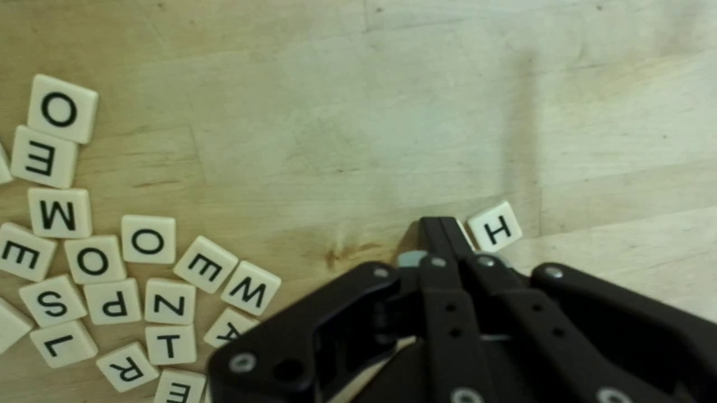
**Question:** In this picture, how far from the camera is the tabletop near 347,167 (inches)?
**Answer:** It's 6 inches away.

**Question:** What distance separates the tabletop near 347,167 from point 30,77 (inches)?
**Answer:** I get 4 inches.

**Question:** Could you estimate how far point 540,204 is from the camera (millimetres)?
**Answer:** I'd say 178 millimetres.

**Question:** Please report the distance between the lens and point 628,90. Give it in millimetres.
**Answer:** Depth: 166 millimetres.

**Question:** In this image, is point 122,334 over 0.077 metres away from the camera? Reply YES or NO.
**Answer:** YES.

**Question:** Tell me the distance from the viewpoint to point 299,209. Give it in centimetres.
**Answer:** 16 centimetres from the camera.

